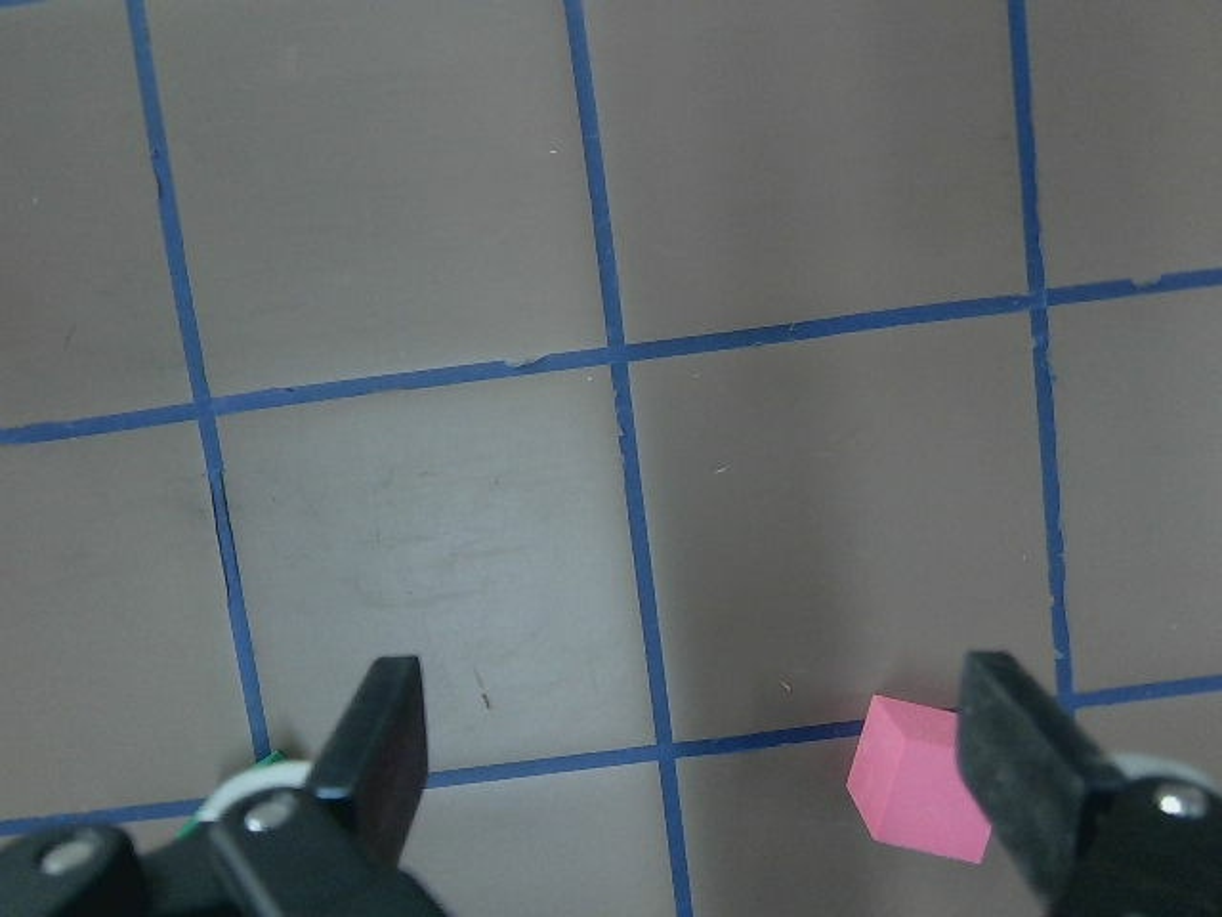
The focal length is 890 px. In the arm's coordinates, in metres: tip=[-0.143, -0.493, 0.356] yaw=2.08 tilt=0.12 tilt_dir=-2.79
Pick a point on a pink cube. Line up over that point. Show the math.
Pink cube: pixel (909, 793)
Going straight down, the gripper lands at: (650, 467)
Offset right in the picture: about 0.133 m
Offset up in the picture: about -0.167 m
Picture right, in the arm's axes = (cos(yaw), sin(yaw)) = (cos(2.08), sin(2.08)) = (-0.487, 0.873)
Picture up, in the arm's axes = (-sin(yaw), cos(yaw)) = (-0.873, -0.487)
Move = offset right * picture right + offset up * picture up = 0.133 * (-0.487, 0.873) + (-0.167) * (-0.873, -0.487) = (0.081, 0.197) m
New position = tip + move = (-0.143, -0.493) + (0.081, 0.197) = (-0.062, -0.296) m
Length of the move = sqrt(0.081^2 + 0.197^2) = 0.213 m
Lined up before moving (within 0.02 m)? 0.213 >= 0.02, so no
